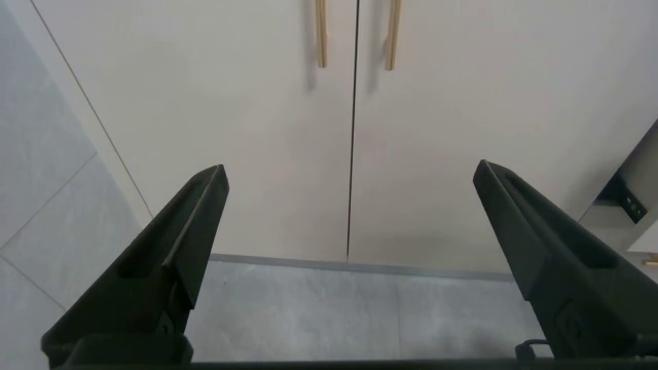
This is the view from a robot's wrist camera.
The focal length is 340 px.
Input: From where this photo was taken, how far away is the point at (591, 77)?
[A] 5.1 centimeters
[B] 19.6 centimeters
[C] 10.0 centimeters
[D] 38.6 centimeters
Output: [D] 38.6 centimeters
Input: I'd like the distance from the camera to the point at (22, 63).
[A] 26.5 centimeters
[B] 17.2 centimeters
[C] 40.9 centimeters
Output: [C] 40.9 centimeters
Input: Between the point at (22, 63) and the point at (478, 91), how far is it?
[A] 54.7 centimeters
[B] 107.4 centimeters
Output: [A] 54.7 centimeters
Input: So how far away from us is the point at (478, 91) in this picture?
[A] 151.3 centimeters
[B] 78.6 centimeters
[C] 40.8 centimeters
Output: [C] 40.8 centimeters
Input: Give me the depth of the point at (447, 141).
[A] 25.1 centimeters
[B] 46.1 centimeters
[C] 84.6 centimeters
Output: [B] 46.1 centimeters
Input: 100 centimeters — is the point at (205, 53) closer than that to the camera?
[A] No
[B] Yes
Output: [B] Yes
